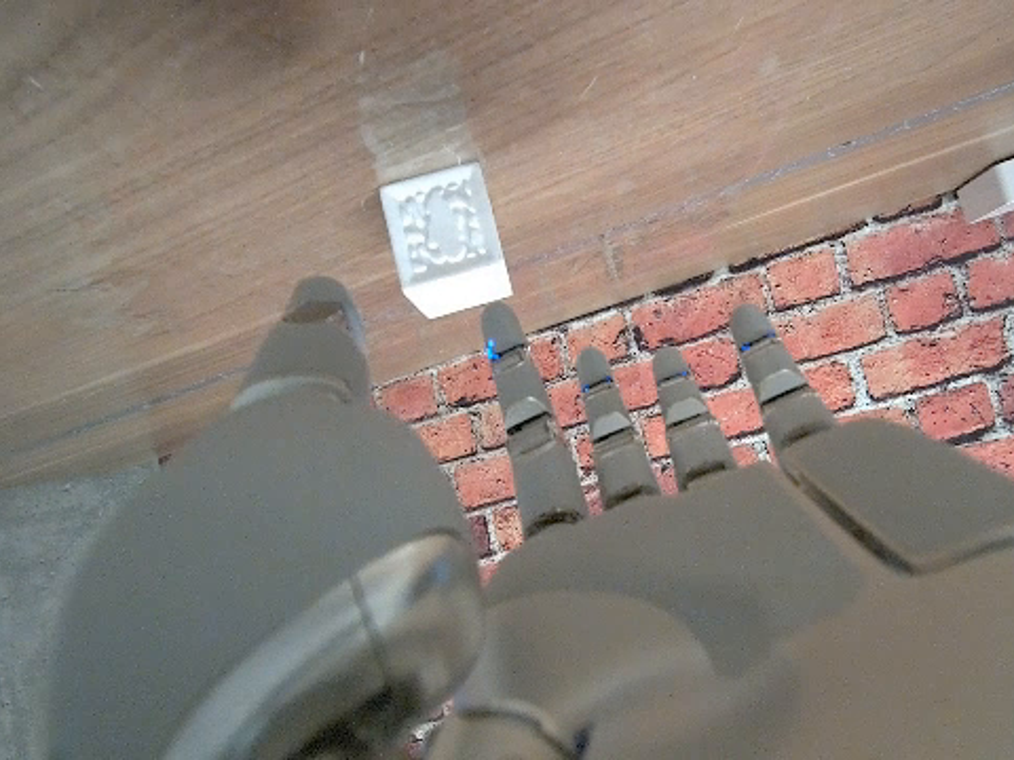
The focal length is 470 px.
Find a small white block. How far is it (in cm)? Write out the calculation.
Pixel: (436, 203)
Endpoints: (393, 255), (496, 229)
Apparent size = sqrt((496 - 393)^2 + (255 - 229)^2) = 106 px
True size ≈ 5.3 cm
Depth = focal length * true size / apparent size = 470 * 5.3 / 106 = 23.5 cm
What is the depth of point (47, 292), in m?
0.24
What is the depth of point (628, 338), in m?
0.66
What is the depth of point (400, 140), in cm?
21.2
